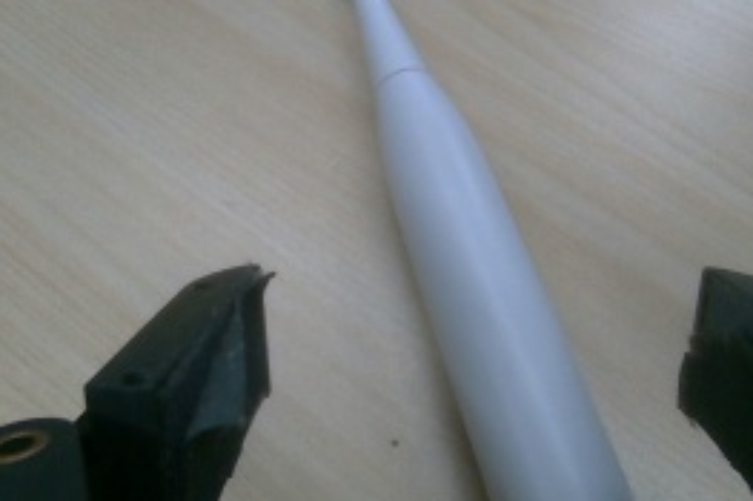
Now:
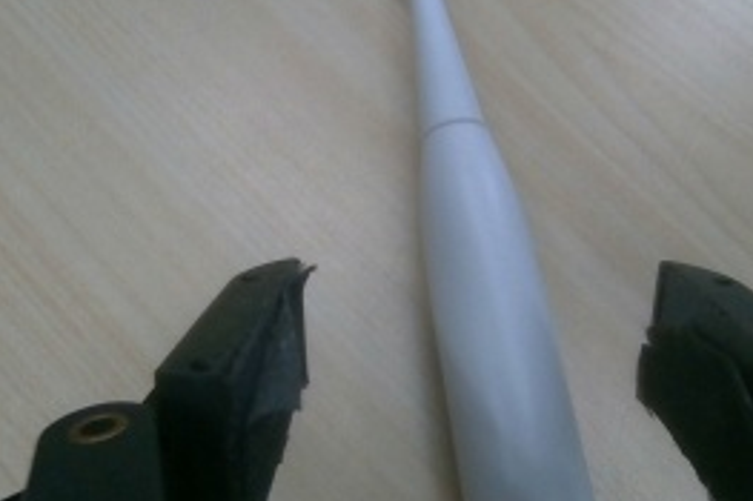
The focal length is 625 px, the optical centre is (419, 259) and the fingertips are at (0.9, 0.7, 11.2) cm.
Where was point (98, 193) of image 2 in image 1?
[88, 187]
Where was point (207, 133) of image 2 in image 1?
[182, 125]
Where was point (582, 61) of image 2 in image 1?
[534, 36]
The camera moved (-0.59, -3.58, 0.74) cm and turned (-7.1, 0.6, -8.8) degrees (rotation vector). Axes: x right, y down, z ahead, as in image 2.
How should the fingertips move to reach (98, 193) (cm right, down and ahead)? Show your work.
Match in image 1: (88, 187)
Lens distortion: small
Without the rotation = (88, 187) rotated by (7.1, -0.6, 8.8) degrees = (92, 54)
Shift in y = 54 − 193 = -139 px
Pixels from centre = 54 − 259 = -205 px
Depth = (focal length × move down − pixels from centre × move ahead) ÷ shift = (625 × (-3.58) − (-205) × 0.74) ÷ (-139) = (-2237.5 − (-151.7)) ÷ (-139) = -2085.8 ÷ (-139) = 15.0 cm
Right of the camera = (x − centre x) × depth ÷ focal length = (98 − 419) × 15.0 ÷ 625 = -7.7 cm
Down from the camera = (y − centre y) × depth ÷ focal length = (193 − 259) × 15.0 ÷ 625 = -1.6 cm
Offset = (right, down, depth) − fingertips = (-7.7, -1.6, 15.0) − (0.9, 0.7, 11.2) = (-8.6, -2.3, 3.8) cm
Between the fingers? no
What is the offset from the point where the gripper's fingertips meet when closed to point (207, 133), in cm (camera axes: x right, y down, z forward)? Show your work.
Match in image 1: (182, 125)
Lens distortion: small
Without the rotation = (182, 125) rotated by (7.1, -0.6, 8.8) degrees = (195, 4)
Shift in y = 4 − 133 = -129 px
Pixels from centre = 4 − 259 = -255 px
Depth = (focal length × move down − pixels from centre × move ahead) ÷ shift = (625 × (-3.58) − (-255) × 0.74) ÷ (-129) = (-2237.5 − (-188.7)) ÷ (-129) = -2048.8 ÷ (-129) = 15.9 cm
Right of the camera = (x − centre x) × depth ÷ focal length = (207 − 419) × 15.9 ÷ 625 = -5.4 cm
Down from the camera = (y − centre y) × depth ÷ focal length = (133 − 259) × 15.9 ÷ 625 = -3.2 cm
Offset = (right, down, depth) − fingertips = (-5.4, -3.2, 15.9) − (0.9, 0.7, 11.2) = (-6.3, -3.9, 4.7) cm
Between the fingers? no
